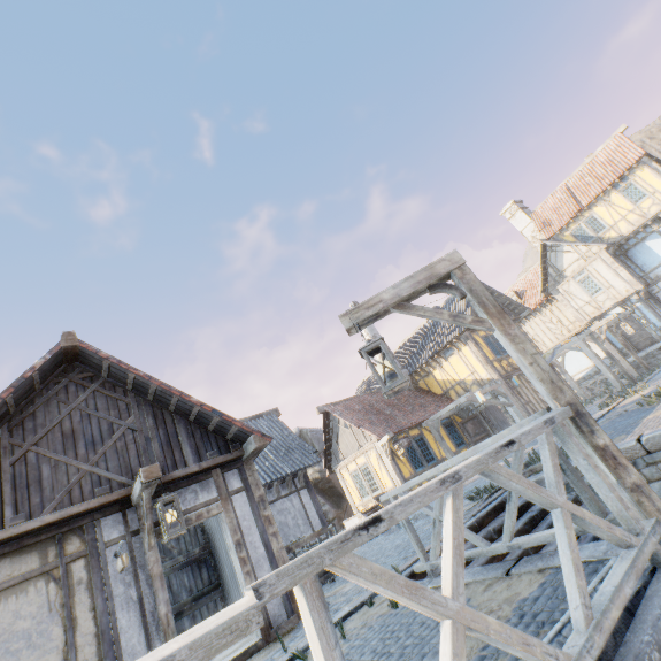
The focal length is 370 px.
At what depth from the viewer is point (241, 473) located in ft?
25.1

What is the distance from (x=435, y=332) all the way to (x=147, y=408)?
18420 millimetres

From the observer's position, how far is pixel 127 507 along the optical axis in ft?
20.9

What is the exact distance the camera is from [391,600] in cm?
475

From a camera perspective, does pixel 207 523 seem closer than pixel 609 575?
No

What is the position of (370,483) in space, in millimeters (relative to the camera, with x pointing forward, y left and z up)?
(17606, -1860, -7143)

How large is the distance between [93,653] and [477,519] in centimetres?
651

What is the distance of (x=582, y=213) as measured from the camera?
24.4 metres

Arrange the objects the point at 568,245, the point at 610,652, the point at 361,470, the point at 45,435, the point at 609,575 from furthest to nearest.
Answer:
the point at 568,245, the point at 361,470, the point at 45,435, the point at 609,575, the point at 610,652

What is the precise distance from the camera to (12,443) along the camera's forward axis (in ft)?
19.4

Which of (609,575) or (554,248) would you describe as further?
(554,248)

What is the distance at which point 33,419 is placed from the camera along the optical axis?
6.27 m

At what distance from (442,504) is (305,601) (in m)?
3.82

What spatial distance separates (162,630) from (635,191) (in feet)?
96.7

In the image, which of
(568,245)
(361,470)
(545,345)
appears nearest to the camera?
(361,470)

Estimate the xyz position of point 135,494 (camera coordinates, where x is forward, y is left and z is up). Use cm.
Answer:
(607, 323, -270)

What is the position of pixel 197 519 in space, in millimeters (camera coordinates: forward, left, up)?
(6810, 2454, -3451)

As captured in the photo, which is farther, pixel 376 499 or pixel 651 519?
pixel 376 499

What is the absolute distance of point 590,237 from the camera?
24.3 metres

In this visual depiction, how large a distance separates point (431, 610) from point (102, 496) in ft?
20.5

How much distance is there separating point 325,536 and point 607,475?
11.8 meters

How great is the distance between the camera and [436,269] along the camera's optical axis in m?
4.05

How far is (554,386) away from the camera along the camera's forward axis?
11.4 ft
